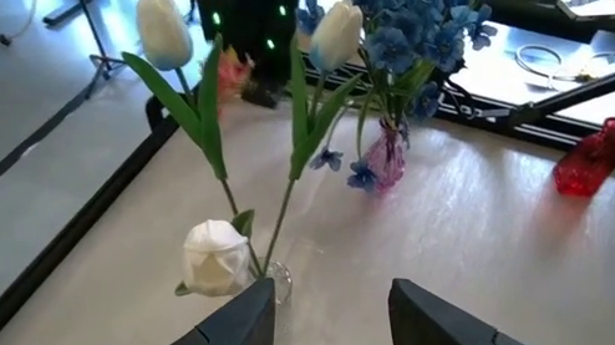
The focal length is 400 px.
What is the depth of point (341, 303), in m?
0.485
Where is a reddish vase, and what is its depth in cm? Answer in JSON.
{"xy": [584, 167], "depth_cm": 57.8}
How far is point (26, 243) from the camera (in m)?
1.533
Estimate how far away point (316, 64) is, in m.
0.297
